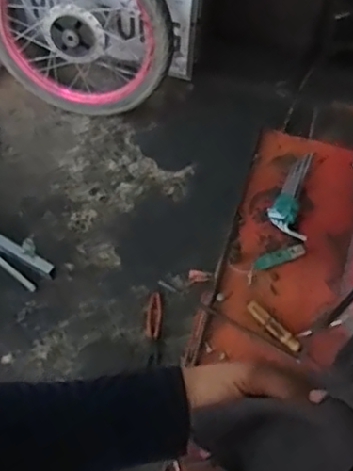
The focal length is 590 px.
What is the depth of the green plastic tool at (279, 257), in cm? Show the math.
Edges: (252, 266), (305, 248)
True size parallel to the image plane ≈ 11.1 cm
Size in pixels = √((305 - 252)² + (266 - 248)²) = 56 px
Depth = focal length × true size / size in pixels = 590 × 11.1 / 56 = 116.9 cm
